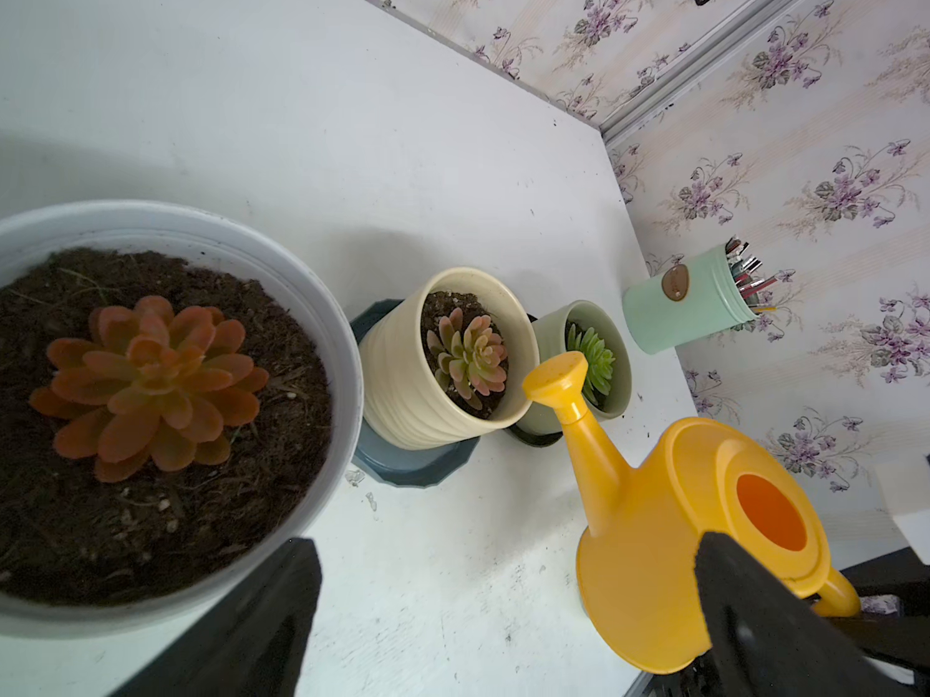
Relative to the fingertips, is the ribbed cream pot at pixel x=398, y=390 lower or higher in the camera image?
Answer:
higher
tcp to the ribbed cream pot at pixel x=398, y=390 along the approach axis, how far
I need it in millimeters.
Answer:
145 millimeters
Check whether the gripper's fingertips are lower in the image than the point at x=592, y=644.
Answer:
no
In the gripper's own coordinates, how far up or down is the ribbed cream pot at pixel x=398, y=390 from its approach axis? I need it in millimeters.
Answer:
63 millimeters down
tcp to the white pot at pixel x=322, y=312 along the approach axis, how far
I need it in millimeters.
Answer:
108 millimeters
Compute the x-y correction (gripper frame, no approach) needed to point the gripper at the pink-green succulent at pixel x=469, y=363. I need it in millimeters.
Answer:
27 millimeters left; 62 millimeters down
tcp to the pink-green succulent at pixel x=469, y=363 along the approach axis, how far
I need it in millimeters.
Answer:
172 millimeters
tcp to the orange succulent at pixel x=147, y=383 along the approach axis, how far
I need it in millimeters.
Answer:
54 millimeters
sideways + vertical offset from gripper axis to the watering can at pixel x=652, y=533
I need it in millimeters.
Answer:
74 millimeters right; 106 millimeters down
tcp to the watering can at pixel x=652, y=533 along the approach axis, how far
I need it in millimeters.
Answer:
86 millimeters
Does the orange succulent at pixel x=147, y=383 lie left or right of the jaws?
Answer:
left
